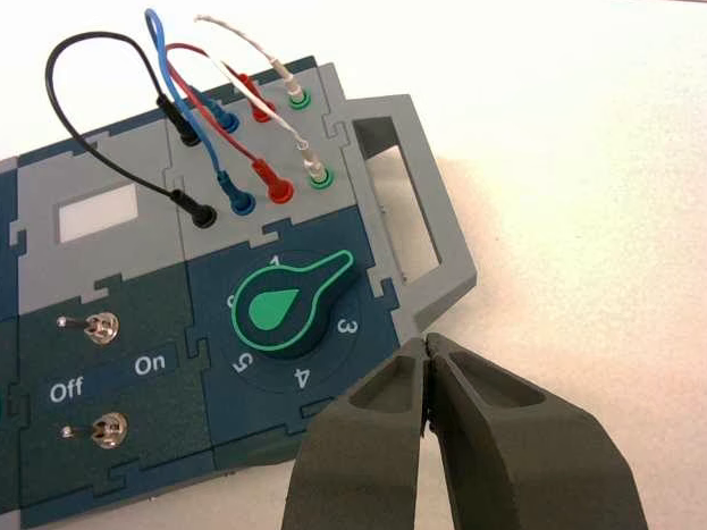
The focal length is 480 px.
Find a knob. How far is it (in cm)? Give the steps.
Pixel: (286, 296)
Endpoints: (232, 322), (338, 299)
Size in pixels = √((338 − 232)² + (322 − 299)²) = 108 px
Actual size ≈ 5.0 cm
Distance from the camera = focal length × actual size / size in pixels = 480 × 5.0 / 108 = 22.2 cm
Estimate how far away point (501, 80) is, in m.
0.38
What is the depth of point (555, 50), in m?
0.38
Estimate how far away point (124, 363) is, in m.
0.25
